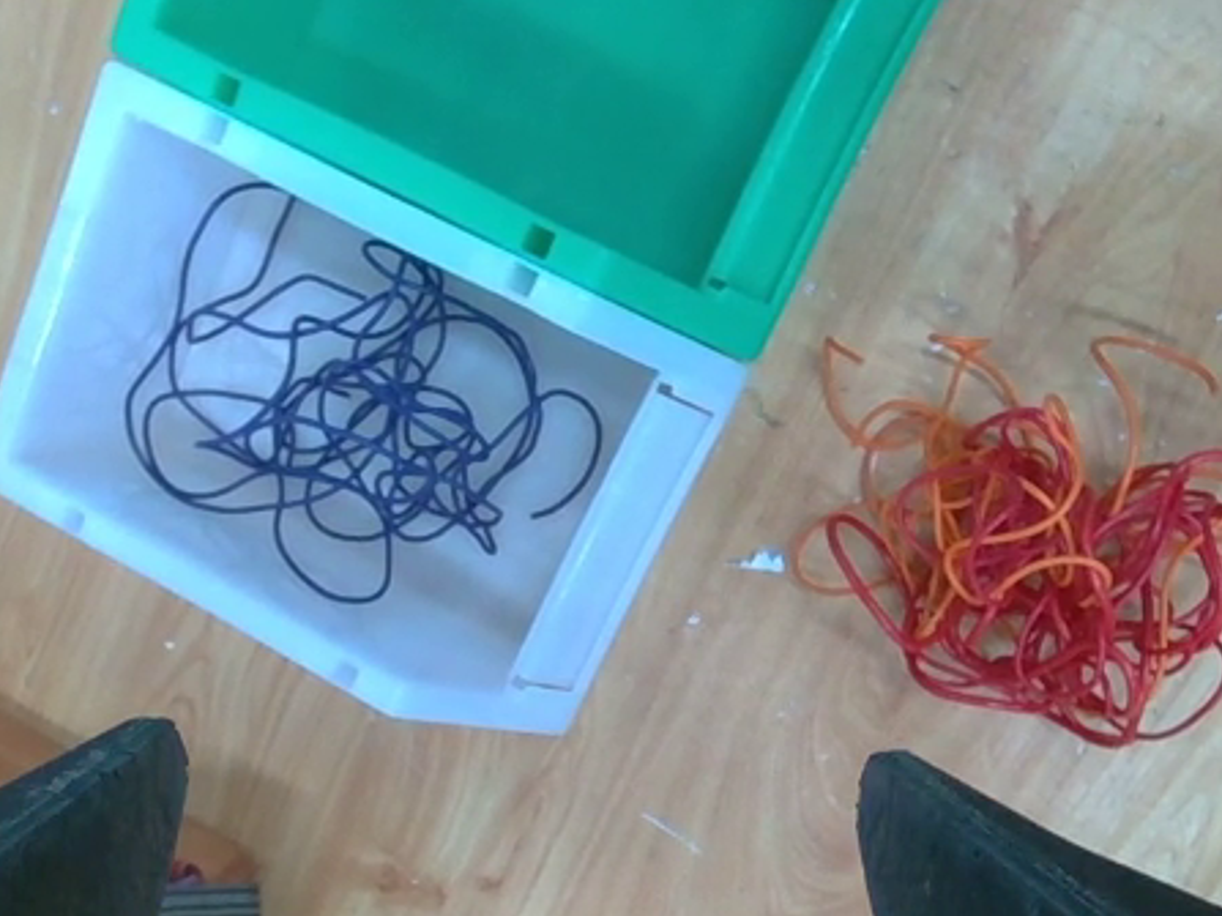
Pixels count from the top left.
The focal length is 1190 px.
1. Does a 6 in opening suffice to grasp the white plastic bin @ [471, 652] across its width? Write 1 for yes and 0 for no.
1
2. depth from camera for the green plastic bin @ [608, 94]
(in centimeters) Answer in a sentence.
The camera is separated from the green plastic bin @ [608, 94] by 34.5 cm.
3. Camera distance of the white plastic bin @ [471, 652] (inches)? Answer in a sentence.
Measured from the camera, the white plastic bin @ [471, 652] is 13.7 in away.
